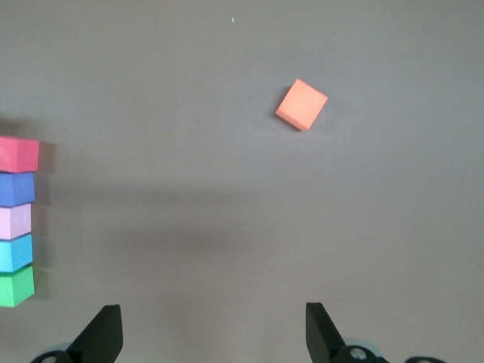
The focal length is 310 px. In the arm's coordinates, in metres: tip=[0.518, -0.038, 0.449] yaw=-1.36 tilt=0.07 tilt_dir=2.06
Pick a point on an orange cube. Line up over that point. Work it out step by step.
Orange cube: at (303, 103)
Where the gripper would land: (242, 194)
Gap right in the image ~ 0.106 m
Gap up in the image ~ 0.164 m
Image right, in the arm's axes = (cos(yaw), sin(yaw)) = (cos(-1.36), sin(-1.36)) = (0.209, -0.978)
Image up, in the arm's axes = (-sin(yaw), cos(yaw)) = (0.978, 0.209)
Move = gap right * image right + gap up * image up = 0.106 * (0.209, -0.978) + 0.164 * (0.978, 0.209) = (0.183, -0.069) m
New position = tip + move = (0.518, -0.038) + (0.183, -0.069) = (0.701, -0.107) m
Distance to move = sqrt(0.183**2 + (-0.069)**2) = 0.196 m
Lined up before moving (within 0.02 m)? 0.196 >= 0.02, so no
